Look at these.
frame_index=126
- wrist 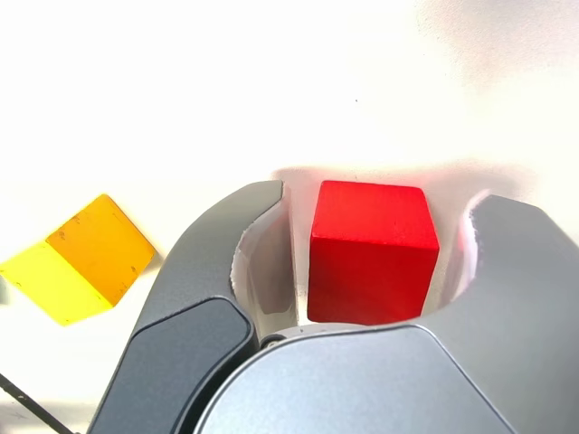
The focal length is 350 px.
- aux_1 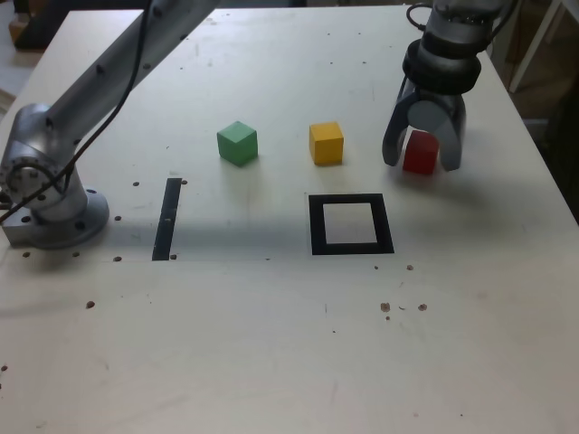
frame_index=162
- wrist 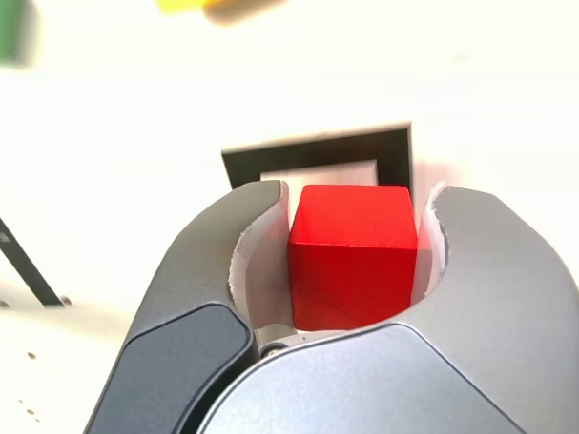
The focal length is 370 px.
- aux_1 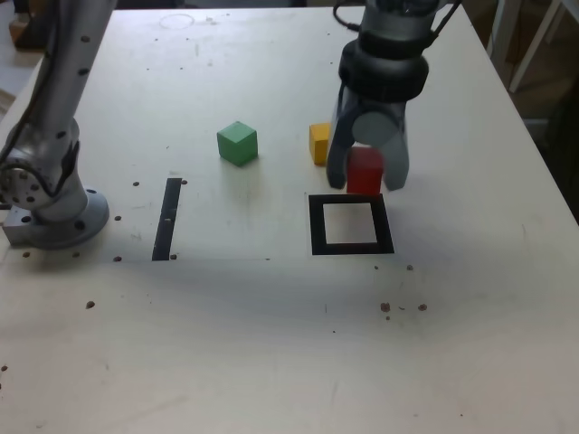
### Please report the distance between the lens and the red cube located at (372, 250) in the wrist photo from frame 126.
around 0.112 meters

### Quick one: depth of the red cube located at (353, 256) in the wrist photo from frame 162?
around 0.111 meters

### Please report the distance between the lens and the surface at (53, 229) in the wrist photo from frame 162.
around 0.250 meters

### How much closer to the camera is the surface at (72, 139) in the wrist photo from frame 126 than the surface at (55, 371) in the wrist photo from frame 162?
0.193 meters

